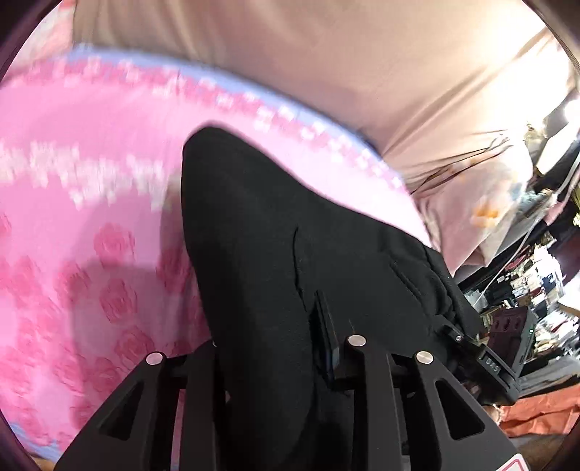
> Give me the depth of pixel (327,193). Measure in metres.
0.365 m
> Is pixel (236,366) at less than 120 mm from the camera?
Yes
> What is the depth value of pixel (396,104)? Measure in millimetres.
480 mm
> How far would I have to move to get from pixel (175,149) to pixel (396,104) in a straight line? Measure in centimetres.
56.6 cm
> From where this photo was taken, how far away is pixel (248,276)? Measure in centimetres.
10.3 cm
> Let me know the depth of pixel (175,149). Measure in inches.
8.8 in
